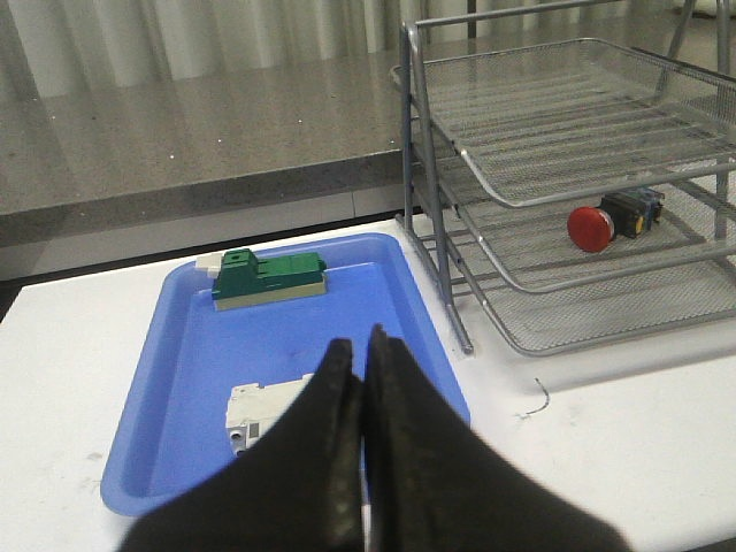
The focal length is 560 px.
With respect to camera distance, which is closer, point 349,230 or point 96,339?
point 96,339

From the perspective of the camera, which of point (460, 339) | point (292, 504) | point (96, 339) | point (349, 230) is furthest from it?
point (349, 230)

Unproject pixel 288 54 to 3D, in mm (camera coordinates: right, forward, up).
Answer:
(-176, 1237, 428)

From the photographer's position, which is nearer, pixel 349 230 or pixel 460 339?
pixel 460 339

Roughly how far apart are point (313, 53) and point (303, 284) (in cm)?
80.3

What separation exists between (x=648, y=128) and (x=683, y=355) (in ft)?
0.65

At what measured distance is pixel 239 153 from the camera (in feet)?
2.48

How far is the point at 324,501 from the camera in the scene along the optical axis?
0.06m

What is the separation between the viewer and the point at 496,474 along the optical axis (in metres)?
0.07

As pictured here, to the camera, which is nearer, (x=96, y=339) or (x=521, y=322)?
(x=521, y=322)

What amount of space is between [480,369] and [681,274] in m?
0.24

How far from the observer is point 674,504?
36.1 cm

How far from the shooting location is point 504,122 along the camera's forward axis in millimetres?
566

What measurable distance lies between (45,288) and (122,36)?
693 mm

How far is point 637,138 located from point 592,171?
82 millimetres

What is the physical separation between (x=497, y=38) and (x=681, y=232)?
811mm

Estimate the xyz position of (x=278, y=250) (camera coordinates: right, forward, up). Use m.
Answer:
(-0.102, 0.639, 0.000)

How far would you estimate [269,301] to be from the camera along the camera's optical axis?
0.60m

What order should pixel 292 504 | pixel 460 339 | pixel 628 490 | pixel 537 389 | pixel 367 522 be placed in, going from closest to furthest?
pixel 292 504, pixel 367 522, pixel 628 490, pixel 537 389, pixel 460 339

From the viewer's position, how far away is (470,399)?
0.46 metres

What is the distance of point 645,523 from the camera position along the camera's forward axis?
0.35 meters

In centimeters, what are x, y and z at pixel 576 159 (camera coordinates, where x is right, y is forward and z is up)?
(17.1, 46.8, 7.5)

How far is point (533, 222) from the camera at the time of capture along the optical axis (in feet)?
2.17
